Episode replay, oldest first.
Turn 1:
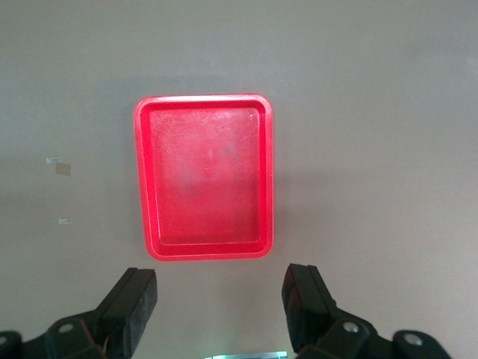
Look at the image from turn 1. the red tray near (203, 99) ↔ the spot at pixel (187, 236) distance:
28.8 centimetres
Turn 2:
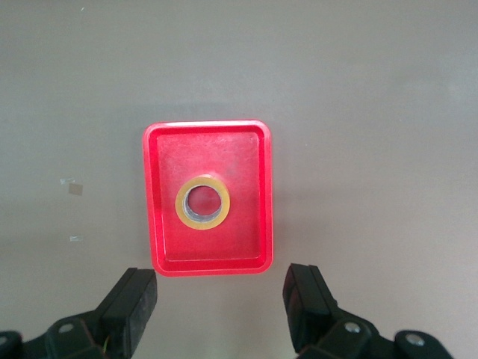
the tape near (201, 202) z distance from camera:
64.2 centimetres
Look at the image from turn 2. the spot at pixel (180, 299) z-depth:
67.3 centimetres
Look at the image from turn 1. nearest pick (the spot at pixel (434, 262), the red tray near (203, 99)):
The red tray near (203, 99)
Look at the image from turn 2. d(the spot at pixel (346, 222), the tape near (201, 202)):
33.0 centimetres
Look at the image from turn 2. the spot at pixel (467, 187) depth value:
64.6 centimetres
